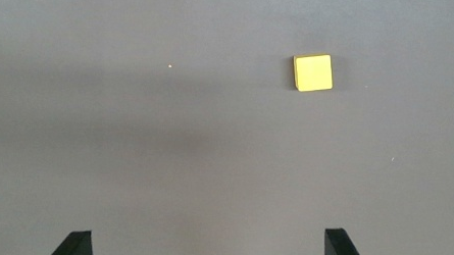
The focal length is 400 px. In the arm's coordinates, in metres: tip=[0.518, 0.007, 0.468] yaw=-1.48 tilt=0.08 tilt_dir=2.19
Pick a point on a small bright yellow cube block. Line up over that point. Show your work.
Small bright yellow cube block: at (312, 68)
Where the gripper would land: (245, 85)
Offset right in the image ≈ 0.099 m
Offset up in the image ≈ 0.030 m
Image right, in the arm's axes = (cos(yaw), sin(yaw)) = (cos(-1.48), sin(-1.48)) = (0.091, -0.996)
Image up, in the arm's axes = (-sin(yaw), cos(yaw)) = (0.996, 0.091)
Move = offset right × image right + offset up × image up = 0.099 × (0.091, -0.996) + 0.030 × (0.996, 0.091) = (0.039, -0.096) m
Target = tip + move = (0.518, 0.007) + (0.039, -0.096) = (0.557, -0.089) m
Distance to move = √(0.039² + (-0.096)²) = 0.104 m
Lined up already (within 0.02 m)? 0.104 ≥ 0.02, so no
